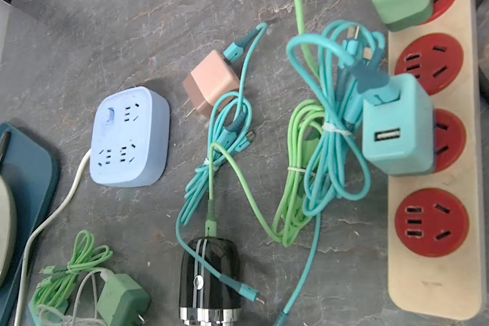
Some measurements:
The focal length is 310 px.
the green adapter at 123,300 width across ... 0.05 meters.
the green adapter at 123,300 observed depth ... 0.30 meters.
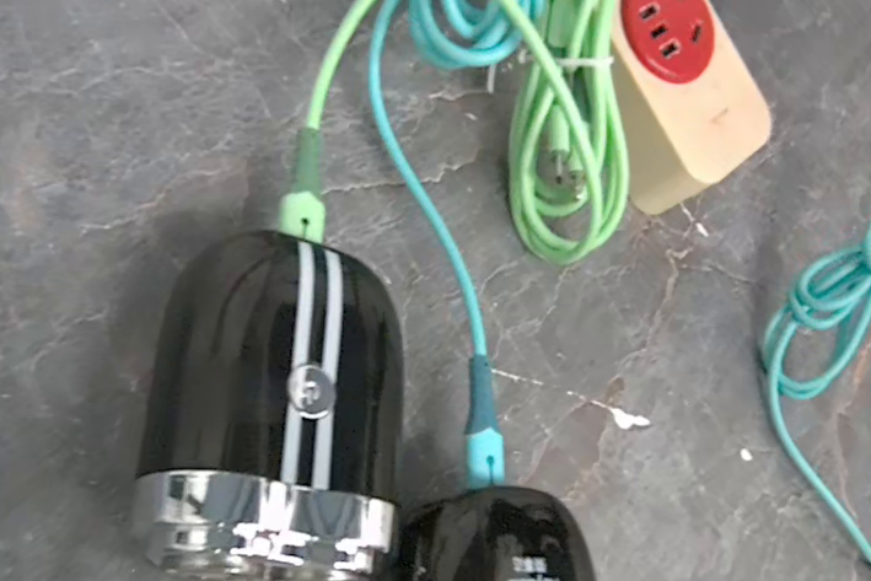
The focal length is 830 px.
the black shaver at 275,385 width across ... 0.05 meters.
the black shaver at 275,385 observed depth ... 0.16 meters.
